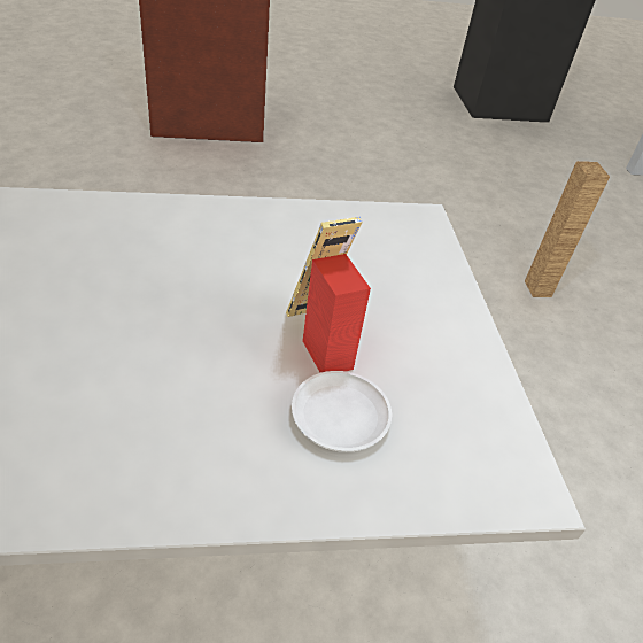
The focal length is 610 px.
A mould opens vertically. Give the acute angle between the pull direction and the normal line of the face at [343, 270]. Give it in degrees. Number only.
0
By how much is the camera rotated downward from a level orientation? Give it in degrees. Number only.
43
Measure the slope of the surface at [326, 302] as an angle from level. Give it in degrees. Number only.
90
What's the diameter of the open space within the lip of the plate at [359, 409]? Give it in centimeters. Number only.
14
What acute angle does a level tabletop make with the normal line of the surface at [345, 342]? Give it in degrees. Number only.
0
